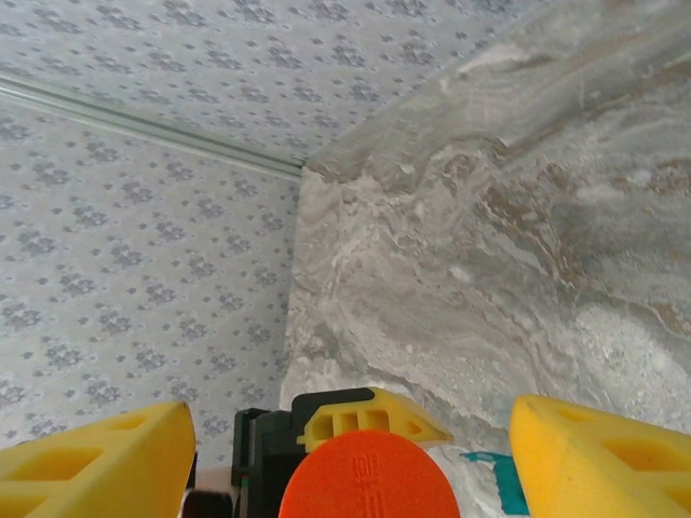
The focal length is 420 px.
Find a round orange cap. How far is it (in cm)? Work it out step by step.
Location: (368, 474)
Endpoints: (294, 474), (443, 474)
Span in the image = 443 - 294 = 149 px
Real span ≈ 4.2 cm
Distance = focal length * real span / span in the image = 420 * 4.2 / 149 = 11.8 cm
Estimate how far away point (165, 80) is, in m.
0.638
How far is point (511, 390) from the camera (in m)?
0.382
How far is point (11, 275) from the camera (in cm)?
64.5
